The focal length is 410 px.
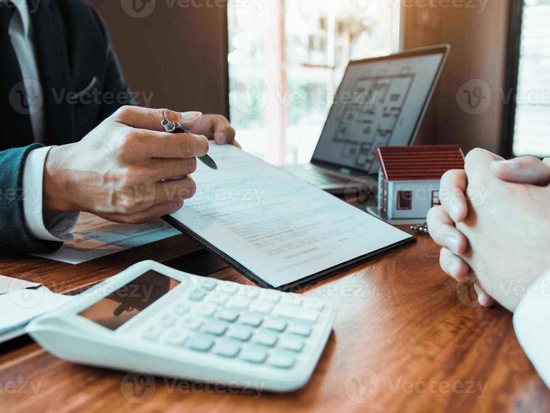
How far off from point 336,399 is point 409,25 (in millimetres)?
3138

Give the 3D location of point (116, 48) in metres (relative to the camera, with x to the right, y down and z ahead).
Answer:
(-0.58, -0.58, 1.51)

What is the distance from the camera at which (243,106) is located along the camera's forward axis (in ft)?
8.59

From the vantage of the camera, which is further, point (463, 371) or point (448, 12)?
point (448, 12)

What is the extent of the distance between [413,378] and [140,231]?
482 millimetres

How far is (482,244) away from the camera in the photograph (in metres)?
0.37

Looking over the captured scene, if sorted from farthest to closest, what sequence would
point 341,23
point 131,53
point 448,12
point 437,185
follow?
point 341,23, point 448,12, point 131,53, point 437,185

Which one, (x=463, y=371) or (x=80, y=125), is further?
(x=80, y=125)

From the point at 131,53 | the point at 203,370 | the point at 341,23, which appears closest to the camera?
the point at 203,370

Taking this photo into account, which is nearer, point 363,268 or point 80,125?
point 363,268

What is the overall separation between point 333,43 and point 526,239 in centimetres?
312

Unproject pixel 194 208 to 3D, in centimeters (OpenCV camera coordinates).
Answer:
(-11, 0, 56)

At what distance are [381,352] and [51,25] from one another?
123cm

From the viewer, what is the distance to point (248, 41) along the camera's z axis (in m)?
2.70

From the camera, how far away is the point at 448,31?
2659 millimetres

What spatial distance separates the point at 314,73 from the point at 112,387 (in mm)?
3037

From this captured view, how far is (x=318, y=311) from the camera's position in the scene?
1.07ft

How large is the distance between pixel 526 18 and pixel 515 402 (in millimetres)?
2621

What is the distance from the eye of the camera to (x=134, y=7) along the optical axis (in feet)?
5.02

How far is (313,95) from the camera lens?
3.13 metres

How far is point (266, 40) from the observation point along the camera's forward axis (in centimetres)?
278

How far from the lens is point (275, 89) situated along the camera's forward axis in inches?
112

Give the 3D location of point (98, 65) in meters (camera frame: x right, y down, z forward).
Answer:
(-0.54, -0.44, 1.28)
